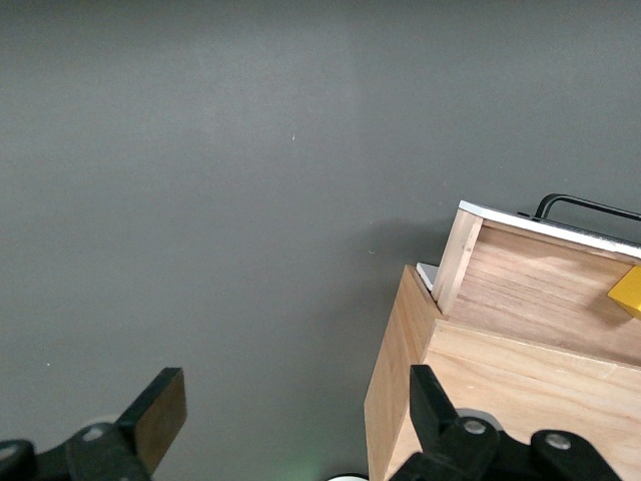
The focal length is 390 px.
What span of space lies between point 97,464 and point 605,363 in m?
0.460

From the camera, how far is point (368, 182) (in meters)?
0.568

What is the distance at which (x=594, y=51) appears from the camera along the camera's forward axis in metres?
0.512

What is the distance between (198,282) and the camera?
2.031 feet

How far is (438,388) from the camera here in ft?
0.424

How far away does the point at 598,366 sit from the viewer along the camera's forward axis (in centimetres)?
39.2

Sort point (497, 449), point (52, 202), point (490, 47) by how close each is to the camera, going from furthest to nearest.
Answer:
point (52, 202), point (490, 47), point (497, 449)

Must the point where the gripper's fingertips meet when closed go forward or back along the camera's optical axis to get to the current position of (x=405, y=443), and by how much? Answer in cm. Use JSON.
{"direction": "forward", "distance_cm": 26.6}

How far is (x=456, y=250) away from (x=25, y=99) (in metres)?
0.638

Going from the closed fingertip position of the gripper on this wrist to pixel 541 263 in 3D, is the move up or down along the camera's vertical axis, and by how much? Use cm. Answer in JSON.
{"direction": "up", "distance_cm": 4.1}

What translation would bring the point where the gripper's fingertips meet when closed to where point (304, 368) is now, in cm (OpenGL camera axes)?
(-2.1, -14.3, -48.1)

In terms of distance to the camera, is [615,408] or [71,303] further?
[71,303]

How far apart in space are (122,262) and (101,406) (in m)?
0.279

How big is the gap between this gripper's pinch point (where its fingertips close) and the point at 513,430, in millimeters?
357

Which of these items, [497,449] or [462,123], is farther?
[462,123]

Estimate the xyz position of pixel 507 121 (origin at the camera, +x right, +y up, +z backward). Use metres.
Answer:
(0.256, 0.172, -0.539)

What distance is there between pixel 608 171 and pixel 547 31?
0.212m

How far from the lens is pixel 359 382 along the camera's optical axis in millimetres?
646

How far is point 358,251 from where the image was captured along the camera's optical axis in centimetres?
59.4

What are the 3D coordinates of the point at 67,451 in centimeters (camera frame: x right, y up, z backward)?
(-6.6, -5.3, -9.9)

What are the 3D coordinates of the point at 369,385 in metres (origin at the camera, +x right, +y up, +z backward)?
(0.076, -0.234, -0.646)

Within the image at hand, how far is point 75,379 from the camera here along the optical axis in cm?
67.4

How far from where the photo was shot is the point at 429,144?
551 mm

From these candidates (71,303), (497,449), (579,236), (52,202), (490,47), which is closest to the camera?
(497,449)

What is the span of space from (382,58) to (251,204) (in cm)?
27.6

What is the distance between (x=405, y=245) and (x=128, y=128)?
444mm

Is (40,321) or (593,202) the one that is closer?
(593,202)
